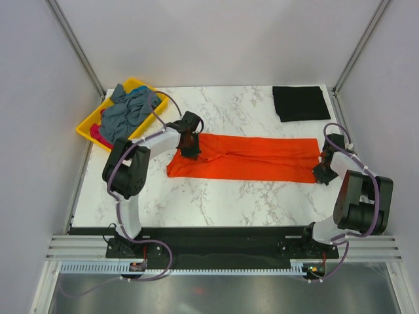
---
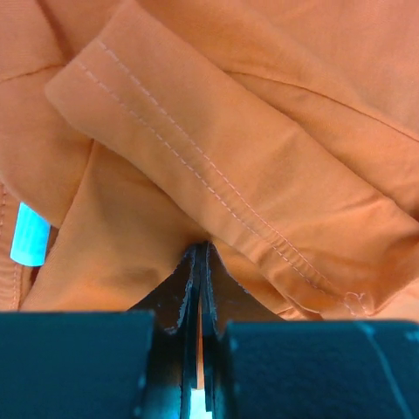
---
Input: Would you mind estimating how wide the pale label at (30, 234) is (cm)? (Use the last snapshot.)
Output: The pale label at (30, 234) has a width of 1.2cm.
